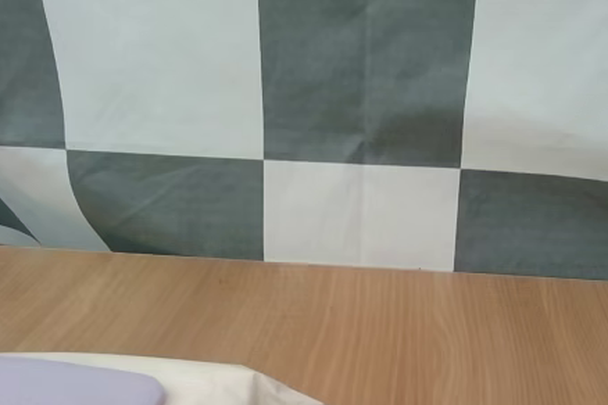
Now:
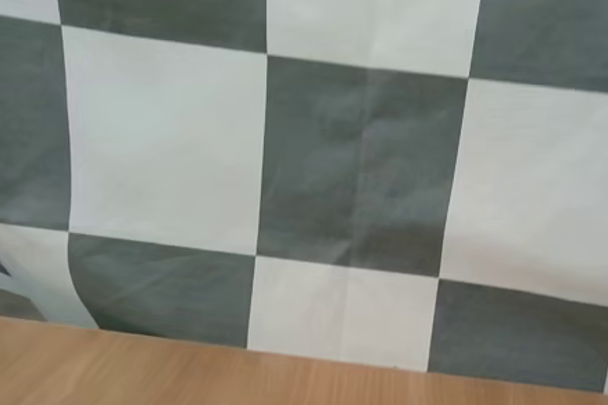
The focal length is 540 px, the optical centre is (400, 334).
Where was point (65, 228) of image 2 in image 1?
[62, 145]
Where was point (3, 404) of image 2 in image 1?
[22, 327]
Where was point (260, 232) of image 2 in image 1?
[265, 133]
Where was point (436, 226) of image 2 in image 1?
[454, 109]
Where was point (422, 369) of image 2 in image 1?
[448, 269]
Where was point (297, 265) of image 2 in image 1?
[308, 166]
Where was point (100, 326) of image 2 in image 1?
[111, 248]
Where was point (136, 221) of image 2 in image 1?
[134, 131]
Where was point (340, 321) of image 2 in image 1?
[358, 223]
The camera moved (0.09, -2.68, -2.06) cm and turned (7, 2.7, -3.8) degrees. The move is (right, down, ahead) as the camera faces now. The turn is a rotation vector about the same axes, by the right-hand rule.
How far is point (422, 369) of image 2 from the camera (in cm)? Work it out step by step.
In image 1: (448, 269)
Lens distortion: small
Corrected for the turn = (448, 269) rotated by (-7, -2.7, 3.8) degrees = (424, 338)
Shift in y = 338 - 369 = -31 px
Pixels from centre = 338 - 334 = 4 px
Depth = (focal length * move down - pixels from centre * move ahead) / shift = (540 * (-2.68) - 4 * (-2.06)) / (-31) = (-1447.2 - (-8.24)) / (-31) = -1438.96 / (-31) = 46.4 cm
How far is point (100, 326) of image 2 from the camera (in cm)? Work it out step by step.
In image 1: (111, 248)
Lens distortion: small
Corrected for the turn = (111, 248) rotated by (-7, -2.7, 3.8) degrees = (86, 293)
Shift in y = 293 - 326 = -33 px
Pixels from centre = 293 - 334 = -41 px
Depth = (focal length * move down - pixels from centre * move ahead) / shift = (540 * (-2.68) - (-41) * (-2.06)) / (-33) = (-1447.2 - 84.46) / (-33) = -1531.66 / (-33) = 46.4 cm
